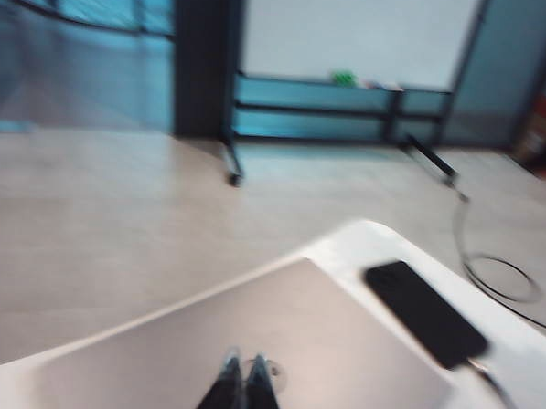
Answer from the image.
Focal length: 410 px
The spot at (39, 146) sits 2.07 metres from the camera.
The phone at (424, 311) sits 0.50 metres from the camera.
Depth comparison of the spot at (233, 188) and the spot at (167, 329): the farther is the spot at (233, 188).
